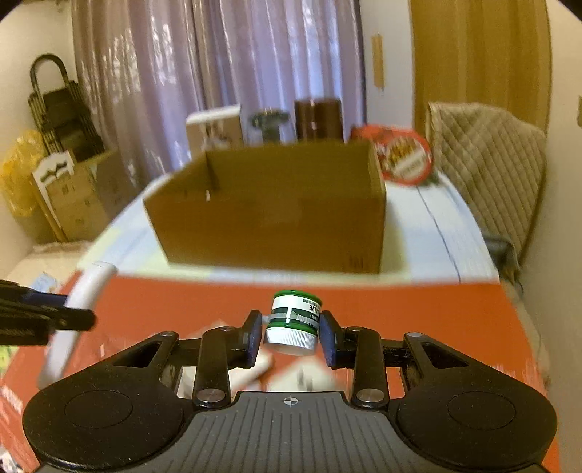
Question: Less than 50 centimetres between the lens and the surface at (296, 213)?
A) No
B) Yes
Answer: B

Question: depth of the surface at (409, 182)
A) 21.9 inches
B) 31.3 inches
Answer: A

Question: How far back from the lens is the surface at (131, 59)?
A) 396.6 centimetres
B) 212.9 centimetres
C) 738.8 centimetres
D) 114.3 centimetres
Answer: D

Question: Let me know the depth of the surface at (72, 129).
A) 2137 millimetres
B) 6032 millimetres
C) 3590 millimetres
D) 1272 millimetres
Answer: D

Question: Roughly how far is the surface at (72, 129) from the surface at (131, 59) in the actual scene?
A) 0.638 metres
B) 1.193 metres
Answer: A

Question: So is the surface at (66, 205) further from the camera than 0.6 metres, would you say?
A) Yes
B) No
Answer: A

